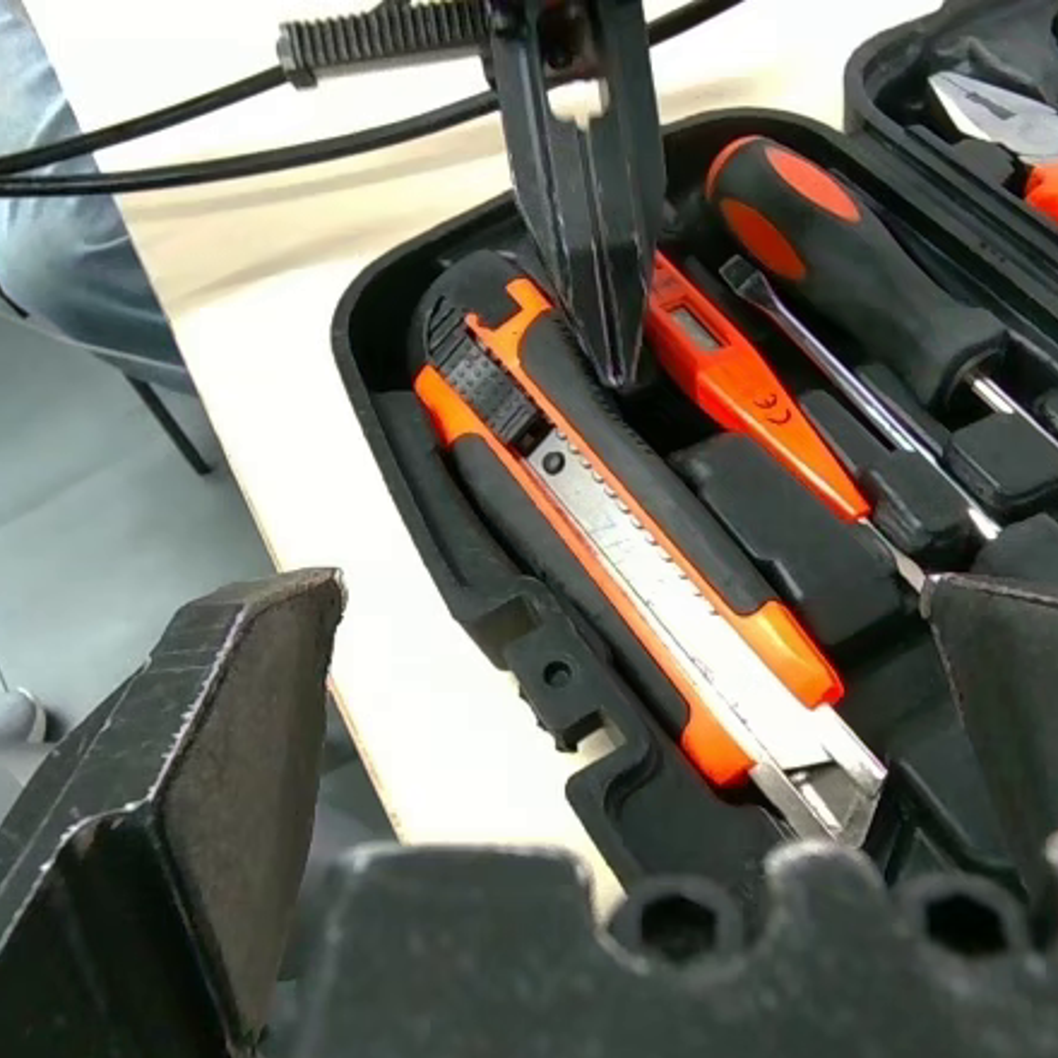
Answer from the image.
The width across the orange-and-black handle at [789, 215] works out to 2.4 cm.
